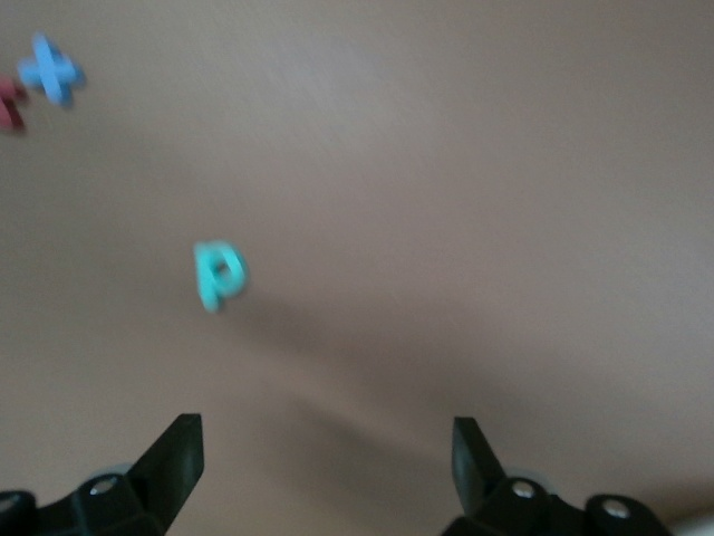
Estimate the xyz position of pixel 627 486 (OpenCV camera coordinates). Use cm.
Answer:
(15.4, 12.4, 24.5)

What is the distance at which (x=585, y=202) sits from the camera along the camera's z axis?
0.749 feet

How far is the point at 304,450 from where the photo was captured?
9.93 inches

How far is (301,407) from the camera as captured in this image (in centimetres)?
24.9

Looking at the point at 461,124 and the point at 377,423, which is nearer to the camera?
the point at 461,124

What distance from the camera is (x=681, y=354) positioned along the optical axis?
235mm

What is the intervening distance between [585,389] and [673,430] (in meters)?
0.06

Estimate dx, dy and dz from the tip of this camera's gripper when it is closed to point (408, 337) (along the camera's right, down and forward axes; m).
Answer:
(0.038, -0.022, 0.078)

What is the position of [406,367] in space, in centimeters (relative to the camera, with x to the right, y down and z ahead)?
(2.6, 5.5, 24.4)

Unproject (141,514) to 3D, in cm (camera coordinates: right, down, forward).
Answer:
(-5.0, 5.6, 9.7)

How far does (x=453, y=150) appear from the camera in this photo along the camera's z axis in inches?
9.00

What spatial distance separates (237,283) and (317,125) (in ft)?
0.31

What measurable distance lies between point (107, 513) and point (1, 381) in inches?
8.77

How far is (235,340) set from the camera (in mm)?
247

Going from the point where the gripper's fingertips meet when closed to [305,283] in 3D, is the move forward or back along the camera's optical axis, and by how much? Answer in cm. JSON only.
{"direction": "forward", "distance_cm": 7.7}

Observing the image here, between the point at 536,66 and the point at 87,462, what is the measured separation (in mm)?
342

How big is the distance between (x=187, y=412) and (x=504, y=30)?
0.27 meters

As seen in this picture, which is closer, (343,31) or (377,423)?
(343,31)

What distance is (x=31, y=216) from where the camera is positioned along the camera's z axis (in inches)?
9.58

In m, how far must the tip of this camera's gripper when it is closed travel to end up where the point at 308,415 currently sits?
0.09

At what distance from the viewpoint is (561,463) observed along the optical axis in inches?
9.68

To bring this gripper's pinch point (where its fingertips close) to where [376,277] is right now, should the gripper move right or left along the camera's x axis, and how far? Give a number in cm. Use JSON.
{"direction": "right", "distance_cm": 2.0}

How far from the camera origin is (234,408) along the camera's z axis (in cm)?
25.1

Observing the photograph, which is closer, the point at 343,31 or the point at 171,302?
the point at 343,31

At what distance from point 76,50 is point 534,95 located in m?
0.25
